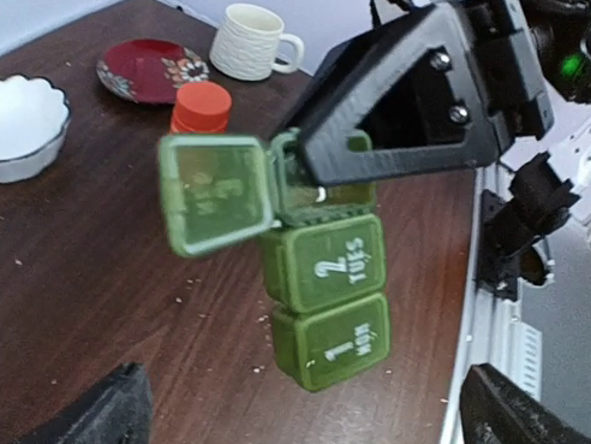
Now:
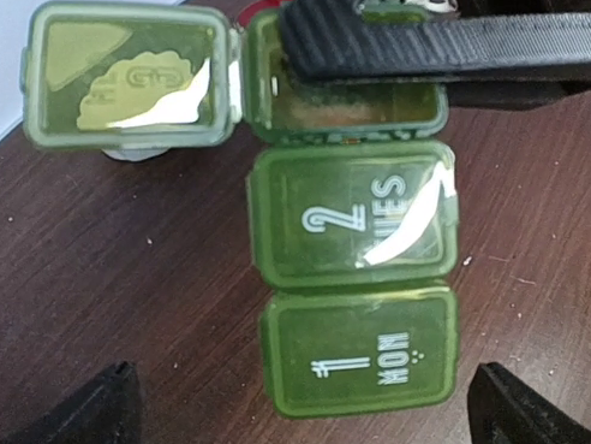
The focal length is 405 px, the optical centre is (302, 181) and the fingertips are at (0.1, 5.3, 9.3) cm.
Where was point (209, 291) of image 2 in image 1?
[80, 310]
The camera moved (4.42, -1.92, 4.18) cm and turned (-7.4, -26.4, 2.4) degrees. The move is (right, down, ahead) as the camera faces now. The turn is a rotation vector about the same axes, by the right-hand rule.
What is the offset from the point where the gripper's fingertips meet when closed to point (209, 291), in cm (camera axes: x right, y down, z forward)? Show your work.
In image 1: (80, 310)
Lens distortion: too large to triangulate
Estimated depth ≈ 31.0 cm
Right of the camera ≈ -7.4 cm
Down from the camera ≈ 8.8 cm
Offset = (right, down, depth) - fingertips = (-7.4, 8.8, 31.0) - (0.1, 5.3, 9.3) = (-7.5, 3.5, 21.7) cm
Would the fingertips close on that exact spot? no
